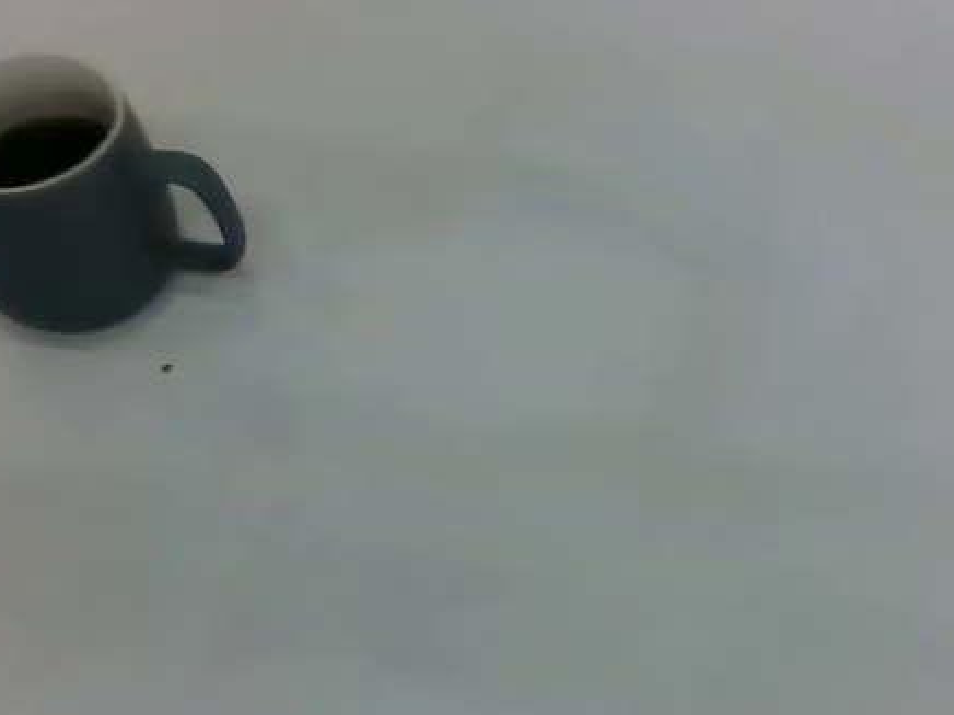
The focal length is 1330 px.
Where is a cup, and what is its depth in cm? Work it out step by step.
Pixel: (60, 206)
Edges: (13, 60), (137, 313)
Size in pixels = sqrt((137 - 13)**2 + (313 - 60)**2) = 282 px
Physical size ~ 11.9 cm
Depth = focal length * physical size / size in pixels = 1330 * 11.9 / 282 = 56.1 cm
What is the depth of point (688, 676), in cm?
51.2
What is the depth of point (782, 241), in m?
0.62
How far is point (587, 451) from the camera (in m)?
0.56
